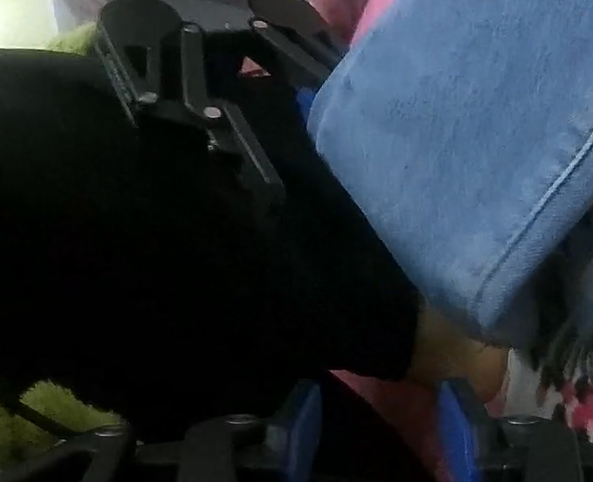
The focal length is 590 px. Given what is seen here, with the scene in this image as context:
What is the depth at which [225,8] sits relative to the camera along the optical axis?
287mm

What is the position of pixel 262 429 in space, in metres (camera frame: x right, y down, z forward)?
(-0.006, 0.032, 0.098)

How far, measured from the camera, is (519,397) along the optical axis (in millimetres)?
210

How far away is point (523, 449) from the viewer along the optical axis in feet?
0.288

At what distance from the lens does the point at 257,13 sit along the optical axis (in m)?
0.289

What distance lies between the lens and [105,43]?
0.253m

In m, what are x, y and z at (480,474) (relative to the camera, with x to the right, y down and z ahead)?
(0.029, 0.038, 0.087)

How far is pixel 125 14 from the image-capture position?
0.263 meters

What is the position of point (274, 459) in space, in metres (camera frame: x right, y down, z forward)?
(-0.004, 0.035, 0.091)

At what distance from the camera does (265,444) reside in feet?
0.314

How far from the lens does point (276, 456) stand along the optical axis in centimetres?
9.2

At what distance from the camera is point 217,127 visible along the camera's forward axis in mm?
242
